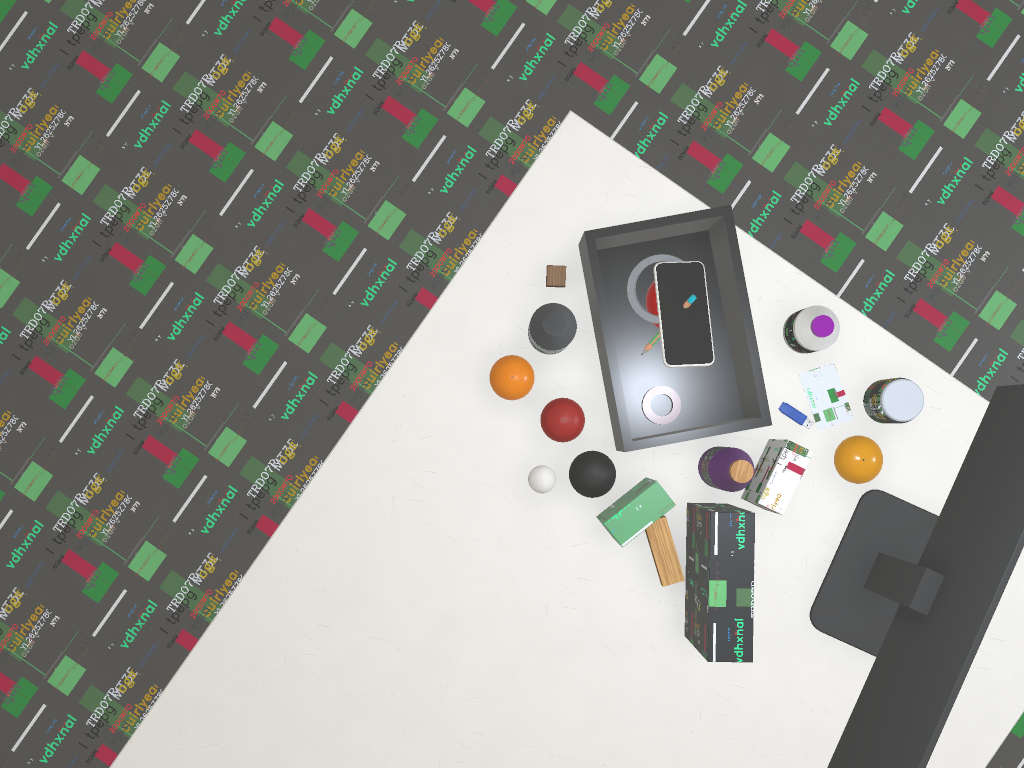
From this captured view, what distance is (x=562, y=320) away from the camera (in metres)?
2.23

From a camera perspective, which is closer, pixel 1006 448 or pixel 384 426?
pixel 1006 448

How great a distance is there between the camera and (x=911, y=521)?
241.9 cm

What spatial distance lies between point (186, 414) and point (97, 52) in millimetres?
696

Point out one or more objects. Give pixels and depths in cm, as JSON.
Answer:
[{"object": "block", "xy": [556, 276], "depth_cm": 240.7}, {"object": "plug", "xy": [795, 415], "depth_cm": 242.4}]

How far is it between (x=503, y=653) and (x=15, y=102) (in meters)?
1.49

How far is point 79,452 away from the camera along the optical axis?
10.309 feet

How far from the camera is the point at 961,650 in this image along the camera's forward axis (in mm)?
1960

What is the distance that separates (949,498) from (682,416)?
38.8 cm

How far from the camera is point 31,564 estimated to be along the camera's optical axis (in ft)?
10.29

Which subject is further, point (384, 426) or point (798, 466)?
point (384, 426)

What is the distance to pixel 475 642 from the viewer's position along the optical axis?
2419 mm

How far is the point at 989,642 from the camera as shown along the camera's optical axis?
2425 mm

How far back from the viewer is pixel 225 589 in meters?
3.14

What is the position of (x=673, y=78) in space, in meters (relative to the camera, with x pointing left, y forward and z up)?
(-0.302, 3.169, 0.571)

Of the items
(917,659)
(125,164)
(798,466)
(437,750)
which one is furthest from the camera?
(125,164)

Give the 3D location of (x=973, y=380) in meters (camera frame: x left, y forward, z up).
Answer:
(-0.860, 3.159, 0.007)

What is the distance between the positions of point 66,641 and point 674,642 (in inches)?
50.28
